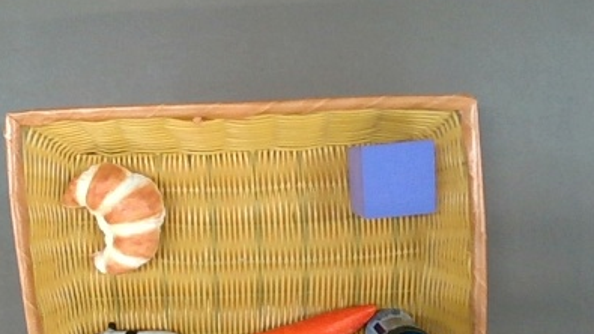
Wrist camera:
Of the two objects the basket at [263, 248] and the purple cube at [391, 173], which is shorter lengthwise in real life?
purple cube
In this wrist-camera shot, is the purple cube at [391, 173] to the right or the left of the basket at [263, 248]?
right
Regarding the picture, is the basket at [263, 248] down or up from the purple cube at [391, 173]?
down
